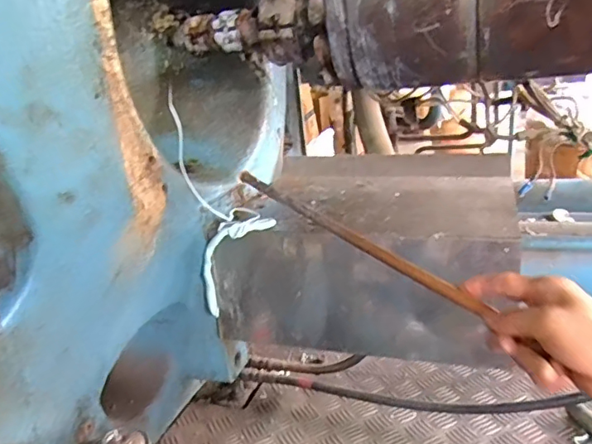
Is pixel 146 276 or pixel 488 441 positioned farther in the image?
pixel 488 441

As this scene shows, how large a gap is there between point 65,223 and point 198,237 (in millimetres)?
193

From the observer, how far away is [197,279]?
67.2cm

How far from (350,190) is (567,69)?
0.34 m

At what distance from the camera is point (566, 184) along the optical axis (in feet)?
3.92

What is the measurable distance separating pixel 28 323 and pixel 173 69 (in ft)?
1.77

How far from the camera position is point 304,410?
87.3cm

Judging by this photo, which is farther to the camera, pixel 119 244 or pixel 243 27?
pixel 243 27

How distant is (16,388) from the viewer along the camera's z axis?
490 mm

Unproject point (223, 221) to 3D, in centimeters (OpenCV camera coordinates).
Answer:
(-9.0, 0.0, 65.7)

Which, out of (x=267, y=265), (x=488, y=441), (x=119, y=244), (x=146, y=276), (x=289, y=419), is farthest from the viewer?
(x=267, y=265)

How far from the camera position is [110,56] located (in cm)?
49.8

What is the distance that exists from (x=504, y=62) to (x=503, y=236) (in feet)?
0.58

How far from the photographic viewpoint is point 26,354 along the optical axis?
0.49 meters

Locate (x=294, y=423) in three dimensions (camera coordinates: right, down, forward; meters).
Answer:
(-0.003, 0.323, 0.843)

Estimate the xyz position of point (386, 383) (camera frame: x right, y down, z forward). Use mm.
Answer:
(158, 284, 923)

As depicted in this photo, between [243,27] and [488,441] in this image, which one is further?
[488,441]

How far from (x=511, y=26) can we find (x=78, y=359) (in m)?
0.55

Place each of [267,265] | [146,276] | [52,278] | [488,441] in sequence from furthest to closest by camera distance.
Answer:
[267,265], [488,441], [146,276], [52,278]

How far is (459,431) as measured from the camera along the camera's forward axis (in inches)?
31.09

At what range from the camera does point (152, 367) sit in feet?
2.36

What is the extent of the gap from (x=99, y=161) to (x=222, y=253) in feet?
1.51

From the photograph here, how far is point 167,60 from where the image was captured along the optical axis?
0.89 meters
